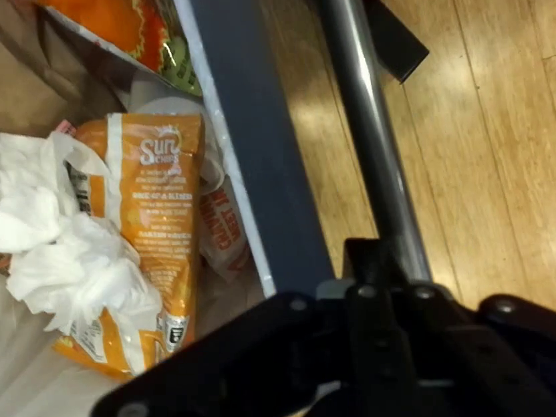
which is deeper the point at (444, 105) or the point at (359, 276)
point at (444, 105)
how far is it the point at (481, 168) to the point at (438, 108)
Report lengths in centimetres. Digits only.
15.1
distance from camera to the point at (438, 108)? Report lengths in centimetres. Digits only.
99.6
From where the camera sits, does the point at (418, 295) lie nearer than the point at (518, 193)?
yep
Any idea how far the point at (444, 105) is from the point at (418, 295)? Report lengths in centimetres. Digits only.
94.7
Range to the point at (481, 168)? Report lengths in centimetres. Digits only.
100.7
Depth of the point at (539, 235) from the viewer? Report lengths in centimetres. Digits only.
101.4
